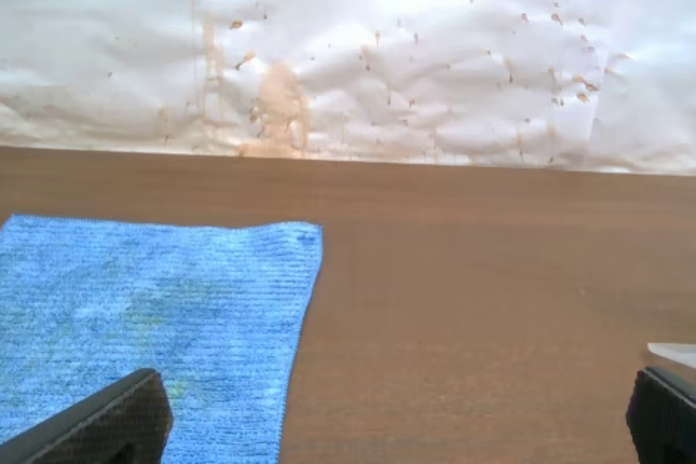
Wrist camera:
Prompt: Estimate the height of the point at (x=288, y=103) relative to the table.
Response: About 67 mm.

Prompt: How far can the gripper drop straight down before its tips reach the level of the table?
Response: About 168 mm.

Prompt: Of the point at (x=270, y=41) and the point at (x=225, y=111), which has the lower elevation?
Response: The point at (x=225, y=111).

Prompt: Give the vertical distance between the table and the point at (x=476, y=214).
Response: About 0 mm.

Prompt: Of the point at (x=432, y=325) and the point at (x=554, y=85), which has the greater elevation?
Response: The point at (x=554, y=85).

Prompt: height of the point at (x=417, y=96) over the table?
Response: About 83 mm.

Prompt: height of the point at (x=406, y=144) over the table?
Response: About 23 mm.

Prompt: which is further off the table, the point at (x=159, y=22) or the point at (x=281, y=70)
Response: The point at (x=159, y=22).

